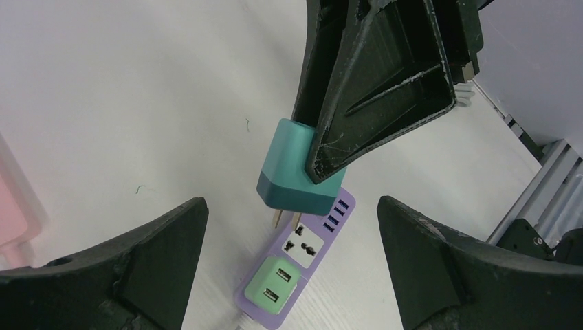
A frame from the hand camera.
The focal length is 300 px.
Q: How far is the pink power strip from the closed-fingertip point along each camera axis (x right, y down, z forward)? Report x, y, z in inches, measured from the fingertips.
A: (-8.8, 1.0, 3.5)
